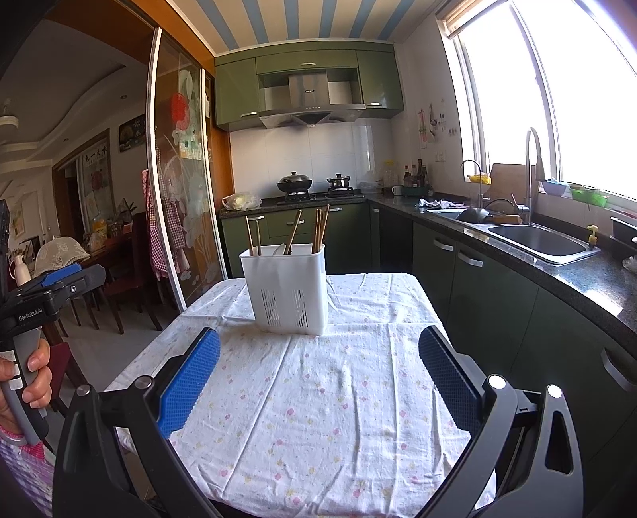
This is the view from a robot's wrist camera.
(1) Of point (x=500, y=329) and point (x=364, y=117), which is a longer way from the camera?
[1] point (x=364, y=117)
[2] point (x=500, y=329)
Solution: 1
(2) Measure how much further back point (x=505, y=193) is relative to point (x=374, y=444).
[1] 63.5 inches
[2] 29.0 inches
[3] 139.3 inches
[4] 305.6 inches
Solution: 2
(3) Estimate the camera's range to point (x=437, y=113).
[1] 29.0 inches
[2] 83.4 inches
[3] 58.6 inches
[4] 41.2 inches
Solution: 3
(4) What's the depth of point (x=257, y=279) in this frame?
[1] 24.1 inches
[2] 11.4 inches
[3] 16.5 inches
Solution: 3
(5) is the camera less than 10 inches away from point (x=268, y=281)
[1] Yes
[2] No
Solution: 2
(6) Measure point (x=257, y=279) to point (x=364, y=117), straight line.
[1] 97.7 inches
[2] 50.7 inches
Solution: 1
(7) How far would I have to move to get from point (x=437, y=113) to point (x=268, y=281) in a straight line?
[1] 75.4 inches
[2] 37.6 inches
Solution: 1
